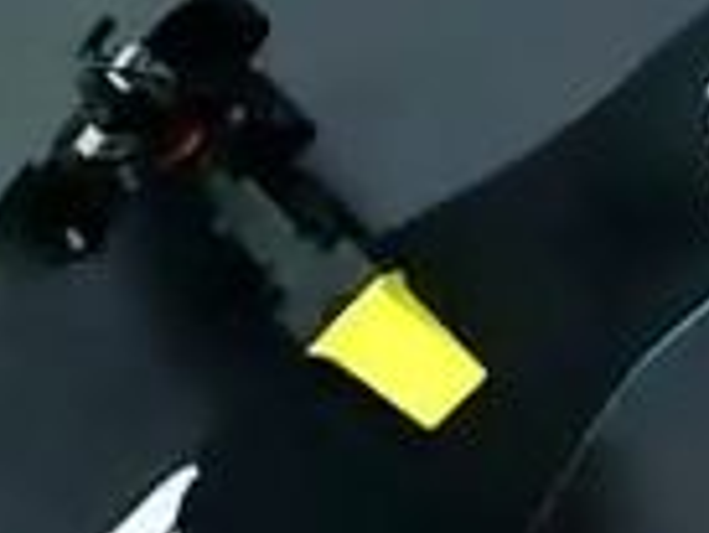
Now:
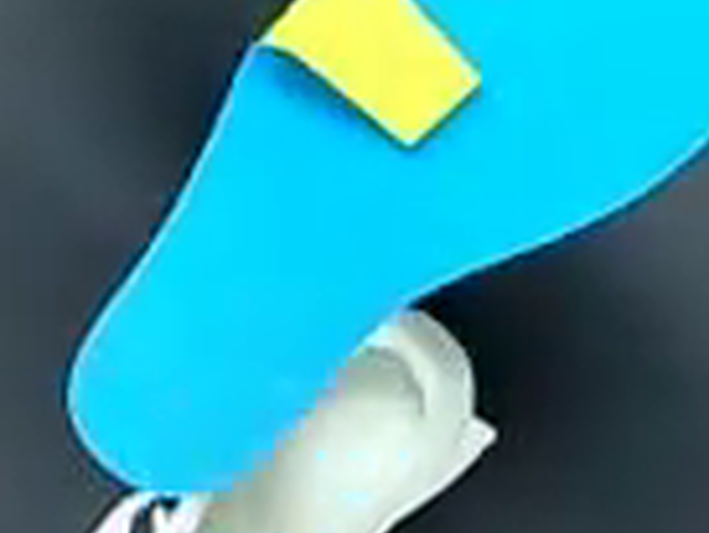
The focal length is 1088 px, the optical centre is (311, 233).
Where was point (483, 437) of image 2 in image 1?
hidden
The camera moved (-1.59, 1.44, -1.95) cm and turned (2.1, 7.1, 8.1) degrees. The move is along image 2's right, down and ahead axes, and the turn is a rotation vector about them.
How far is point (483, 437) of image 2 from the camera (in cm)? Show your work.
Match in image 1: hidden, so can't triangulate
Depth by eye ~ 51.4 cm
